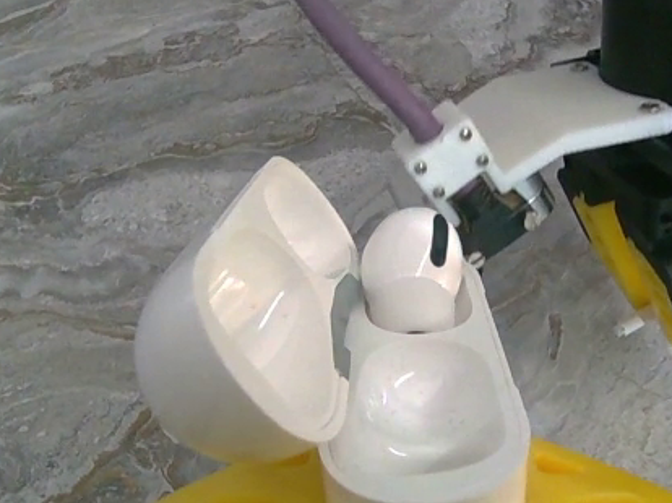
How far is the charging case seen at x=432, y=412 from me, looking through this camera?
The depth is 6.3 cm.
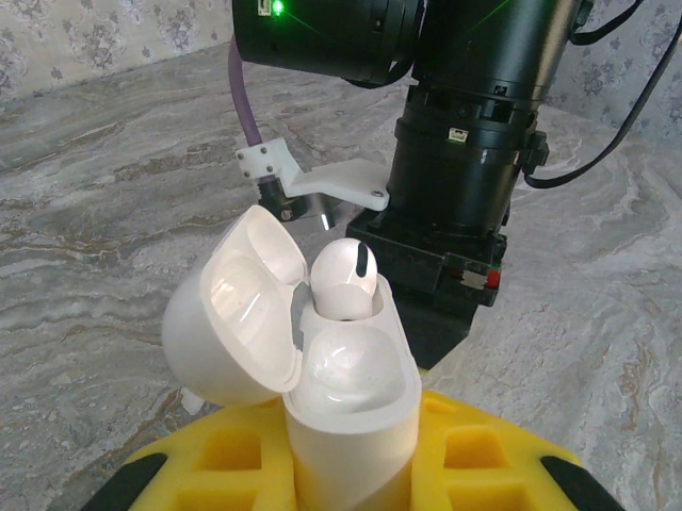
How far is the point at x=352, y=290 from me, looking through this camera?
The depth is 7.5 cm.
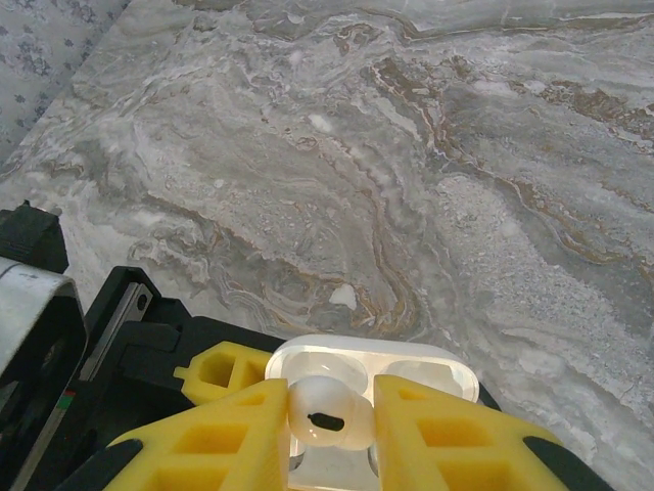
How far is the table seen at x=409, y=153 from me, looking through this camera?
The depth is 33.6 cm.
